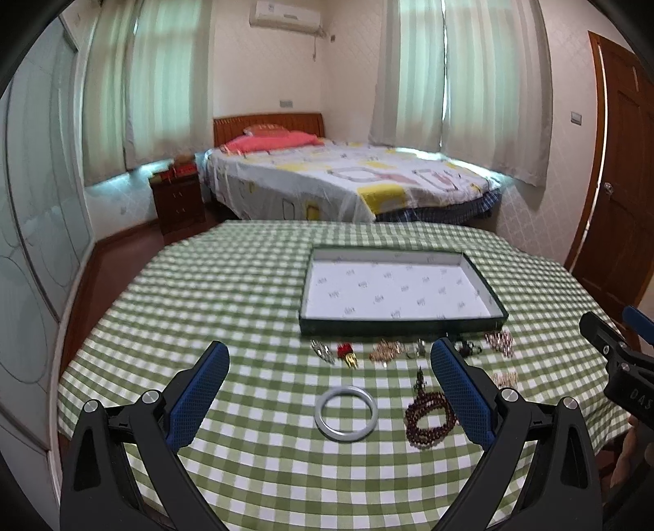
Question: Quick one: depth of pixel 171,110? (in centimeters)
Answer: 161.4cm.

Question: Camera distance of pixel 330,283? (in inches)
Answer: 17.8in.

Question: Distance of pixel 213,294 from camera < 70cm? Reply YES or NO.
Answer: YES.

